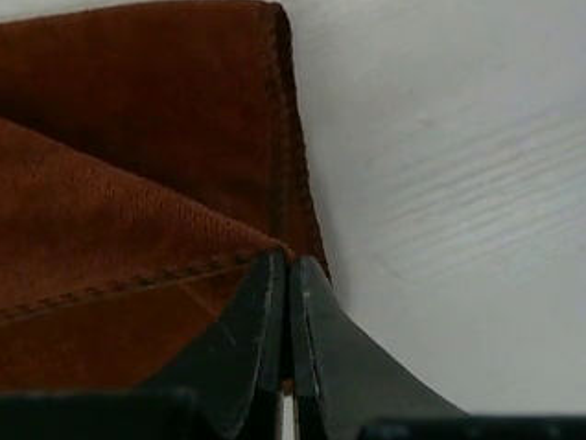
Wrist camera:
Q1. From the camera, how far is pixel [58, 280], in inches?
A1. Approx. 9.3 inches

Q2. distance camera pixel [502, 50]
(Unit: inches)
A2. Approx. 9.2 inches

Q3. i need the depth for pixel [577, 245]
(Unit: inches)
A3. Approx. 9.7 inches

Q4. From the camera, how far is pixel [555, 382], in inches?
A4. Approx. 10.2 inches

